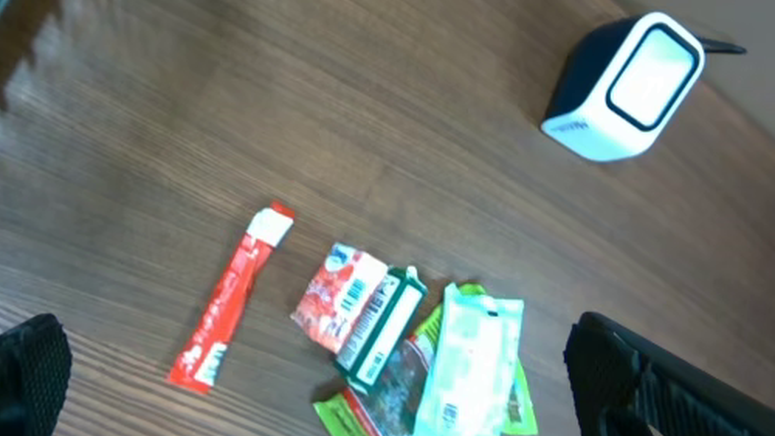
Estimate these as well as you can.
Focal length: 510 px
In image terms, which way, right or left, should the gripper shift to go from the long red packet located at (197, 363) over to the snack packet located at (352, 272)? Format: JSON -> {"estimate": "right"}
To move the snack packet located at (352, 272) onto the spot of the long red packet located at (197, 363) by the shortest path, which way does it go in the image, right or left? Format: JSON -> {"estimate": "left"}
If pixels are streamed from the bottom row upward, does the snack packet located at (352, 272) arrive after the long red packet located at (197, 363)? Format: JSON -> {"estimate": "yes"}
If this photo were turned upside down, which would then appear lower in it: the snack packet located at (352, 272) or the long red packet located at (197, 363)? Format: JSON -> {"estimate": "the snack packet"}
